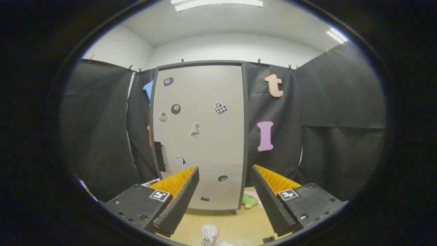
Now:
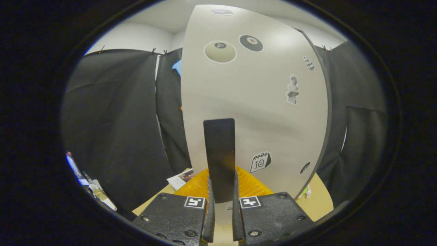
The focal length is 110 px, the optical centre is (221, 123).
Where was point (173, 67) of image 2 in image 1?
[144, 87]
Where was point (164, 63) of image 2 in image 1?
[137, 81]
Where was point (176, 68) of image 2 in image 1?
[146, 89]
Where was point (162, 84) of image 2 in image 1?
[133, 102]
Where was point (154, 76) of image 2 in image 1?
[127, 93]
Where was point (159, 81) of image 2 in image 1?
[131, 98]
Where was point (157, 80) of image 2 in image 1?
[129, 97]
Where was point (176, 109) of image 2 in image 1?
[143, 128]
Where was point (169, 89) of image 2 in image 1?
[138, 108]
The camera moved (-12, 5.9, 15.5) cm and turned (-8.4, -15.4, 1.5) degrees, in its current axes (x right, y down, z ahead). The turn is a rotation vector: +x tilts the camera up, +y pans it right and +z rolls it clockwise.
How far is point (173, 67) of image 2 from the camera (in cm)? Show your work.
In image 1: (144, 87)
Lens distortion: too large to triangulate
Estimated depth ≈ 86.4 cm
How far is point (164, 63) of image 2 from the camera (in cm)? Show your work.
In image 1: (137, 81)
Lens distortion: too large to triangulate
Estimated depth ≈ 86.6 cm
